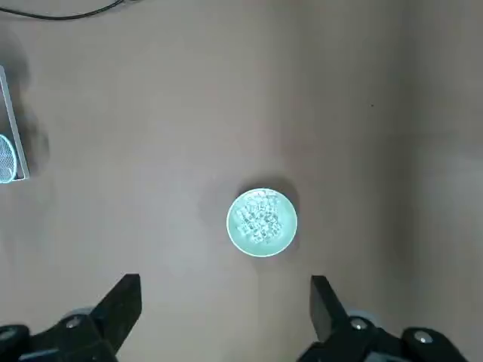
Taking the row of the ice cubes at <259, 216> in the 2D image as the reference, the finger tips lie below it.
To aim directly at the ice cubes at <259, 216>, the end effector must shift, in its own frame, down.
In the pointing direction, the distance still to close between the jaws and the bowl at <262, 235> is 43 cm.
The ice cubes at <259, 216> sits 44 cm from the gripper's fingertips.
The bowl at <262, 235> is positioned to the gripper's right.
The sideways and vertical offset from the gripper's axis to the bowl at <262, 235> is 4 cm to the right and 11 cm down.
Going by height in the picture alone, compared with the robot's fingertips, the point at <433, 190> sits higher.
